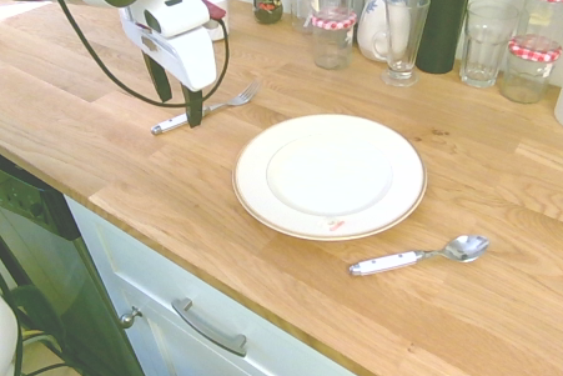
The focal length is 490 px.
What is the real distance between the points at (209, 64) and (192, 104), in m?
0.093
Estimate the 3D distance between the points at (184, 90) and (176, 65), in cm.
5.1
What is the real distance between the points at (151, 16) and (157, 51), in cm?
8.8
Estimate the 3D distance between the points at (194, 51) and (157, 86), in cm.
18.1
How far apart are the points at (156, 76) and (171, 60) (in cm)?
11.9
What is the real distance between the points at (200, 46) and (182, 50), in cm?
2.3
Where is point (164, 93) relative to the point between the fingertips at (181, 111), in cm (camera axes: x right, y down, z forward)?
-3.0, -3.0, 0.9
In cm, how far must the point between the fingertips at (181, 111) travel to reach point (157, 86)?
5.2
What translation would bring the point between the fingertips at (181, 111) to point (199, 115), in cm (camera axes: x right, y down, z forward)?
3.7, 0.9, -4.0
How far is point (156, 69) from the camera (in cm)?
74.4
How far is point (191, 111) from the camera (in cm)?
71.0
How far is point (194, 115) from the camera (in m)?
0.719
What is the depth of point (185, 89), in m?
0.676
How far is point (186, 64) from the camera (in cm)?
60.8
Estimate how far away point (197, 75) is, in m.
0.625
